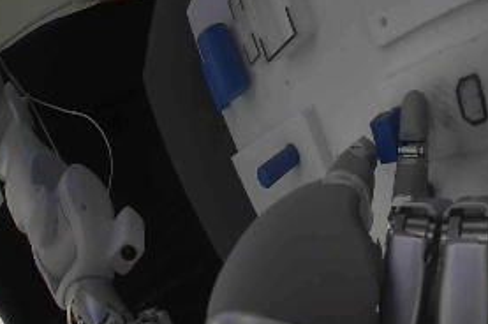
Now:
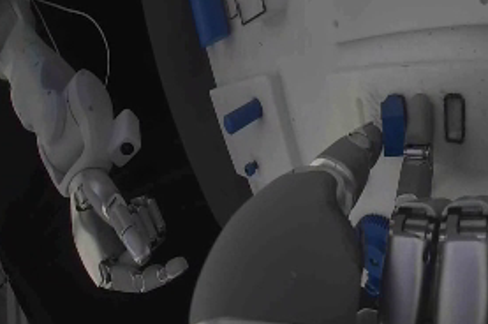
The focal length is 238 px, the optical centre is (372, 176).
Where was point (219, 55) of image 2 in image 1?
[238, 114]
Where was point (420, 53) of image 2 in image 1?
[483, 25]
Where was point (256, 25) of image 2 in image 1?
[280, 63]
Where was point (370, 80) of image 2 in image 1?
[434, 70]
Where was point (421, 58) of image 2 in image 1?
[486, 30]
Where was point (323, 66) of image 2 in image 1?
[369, 79]
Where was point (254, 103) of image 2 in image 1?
[289, 148]
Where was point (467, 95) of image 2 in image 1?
out of view
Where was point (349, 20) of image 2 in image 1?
[399, 11]
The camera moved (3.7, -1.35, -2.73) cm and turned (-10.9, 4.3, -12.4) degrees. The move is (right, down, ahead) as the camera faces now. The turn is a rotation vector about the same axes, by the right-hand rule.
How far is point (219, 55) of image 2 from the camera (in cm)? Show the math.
Match in image 1: (238, 114)
Lens distortion: too large to triangulate
Estimated depth ≈ 23.3 cm
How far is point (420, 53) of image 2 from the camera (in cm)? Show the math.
Match in image 1: (483, 25)
Lens distortion: too large to triangulate
Estimated depth ≈ 12.6 cm
